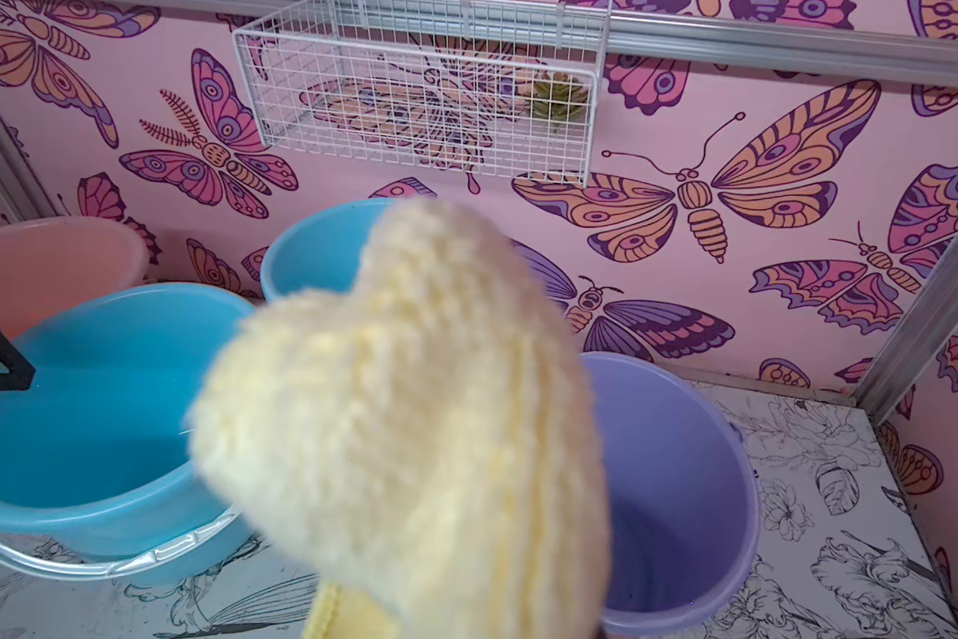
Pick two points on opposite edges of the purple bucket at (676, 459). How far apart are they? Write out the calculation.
Actual span ≈ 18.5 cm
Edge pixels: (665, 371), (685, 628)
Span in the image = √((685 - 665)² + (628 - 371)²) = 258 px
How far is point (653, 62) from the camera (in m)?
0.49
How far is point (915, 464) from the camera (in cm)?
60.1
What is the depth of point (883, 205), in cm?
53.2
